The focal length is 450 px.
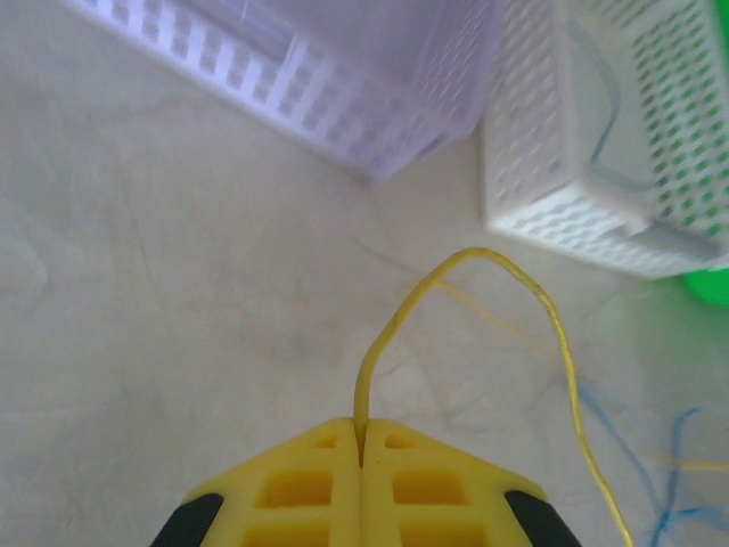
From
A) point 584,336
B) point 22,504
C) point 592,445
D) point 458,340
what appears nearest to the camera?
point 22,504

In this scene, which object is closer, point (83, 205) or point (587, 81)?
point (83, 205)

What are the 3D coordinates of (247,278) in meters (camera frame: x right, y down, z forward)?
(-0.057, 0.002, 0.233)

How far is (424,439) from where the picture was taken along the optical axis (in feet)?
0.263

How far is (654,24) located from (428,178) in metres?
0.336

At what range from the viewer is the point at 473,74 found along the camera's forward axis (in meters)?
0.236

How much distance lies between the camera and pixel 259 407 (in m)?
0.218

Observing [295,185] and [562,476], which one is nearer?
[295,185]

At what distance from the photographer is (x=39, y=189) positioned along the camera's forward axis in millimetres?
201

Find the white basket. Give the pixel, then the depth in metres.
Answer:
[548,195], 0.261 metres

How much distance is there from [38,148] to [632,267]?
407mm

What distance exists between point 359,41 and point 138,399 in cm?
26.4

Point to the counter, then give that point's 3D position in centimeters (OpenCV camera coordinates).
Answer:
(147,284), at (-9.9, 0.4, 21.0)

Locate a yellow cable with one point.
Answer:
[478,252]

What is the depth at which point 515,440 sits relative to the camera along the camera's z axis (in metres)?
0.282

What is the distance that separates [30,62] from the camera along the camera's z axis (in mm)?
213

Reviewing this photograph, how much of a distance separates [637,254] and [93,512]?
1.191 ft

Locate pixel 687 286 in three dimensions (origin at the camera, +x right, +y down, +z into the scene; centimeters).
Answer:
(30.5, 1.1, 41.0)

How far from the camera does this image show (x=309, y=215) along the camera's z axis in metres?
0.258

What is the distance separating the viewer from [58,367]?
7.34 inches
